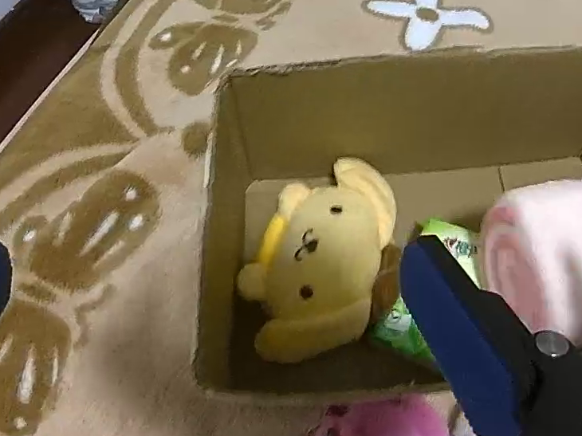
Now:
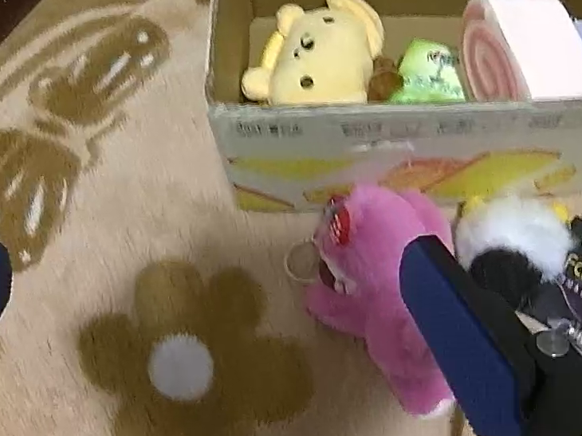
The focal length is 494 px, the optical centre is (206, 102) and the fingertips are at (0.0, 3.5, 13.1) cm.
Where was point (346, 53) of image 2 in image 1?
[352, 254]
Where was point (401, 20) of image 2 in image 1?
[415, 176]
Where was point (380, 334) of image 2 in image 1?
out of view
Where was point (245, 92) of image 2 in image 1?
[241, 292]
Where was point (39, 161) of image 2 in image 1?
[28, 327]
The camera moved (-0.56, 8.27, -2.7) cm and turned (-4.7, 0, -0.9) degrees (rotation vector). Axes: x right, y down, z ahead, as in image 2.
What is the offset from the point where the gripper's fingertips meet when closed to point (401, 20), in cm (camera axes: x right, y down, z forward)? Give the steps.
In image 1: (415, 176)
Lens distortion: too large to triangulate
Depth by eye ≈ 32.1 cm
Right of the camera ≈ 13.6 cm
Down from the camera ≈ -5.7 cm
Offset = (right, down, depth) − fingertips = (13.6, -5.7, 32.1) − (0.0, 3.5, 13.1) = (13.6, -9.2, 19.0) cm
Would closing now pinch that exact spot? no
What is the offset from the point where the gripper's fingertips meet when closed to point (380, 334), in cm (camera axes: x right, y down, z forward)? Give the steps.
In image 1: out of view, so can't triangulate
Depth by eye ≈ 18.8 cm
Right of the camera ≈ 7.6 cm
Down from the camera ≈ 10.1 cm
Offset = (right, down, depth) − fingertips = (7.6, 10.1, 18.8) − (0.0, 3.5, 13.1) = (7.6, 6.6, 5.7) cm
Would closing now pinch that exact spot? no
